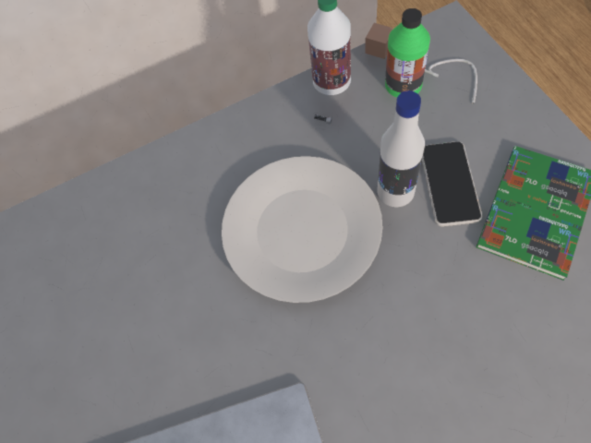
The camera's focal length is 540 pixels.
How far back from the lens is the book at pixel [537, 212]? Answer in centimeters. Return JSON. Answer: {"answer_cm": 81.6}
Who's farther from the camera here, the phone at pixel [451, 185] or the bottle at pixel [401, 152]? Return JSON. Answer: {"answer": "phone"}
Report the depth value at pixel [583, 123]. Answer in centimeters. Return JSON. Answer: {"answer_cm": 179.9}
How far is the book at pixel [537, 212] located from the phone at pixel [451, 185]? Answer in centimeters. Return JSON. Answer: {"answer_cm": 13.5}
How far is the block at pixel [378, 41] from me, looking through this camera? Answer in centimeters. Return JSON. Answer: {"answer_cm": 96.1}
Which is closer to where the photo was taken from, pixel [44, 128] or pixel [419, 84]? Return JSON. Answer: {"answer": "pixel [419, 84]"}
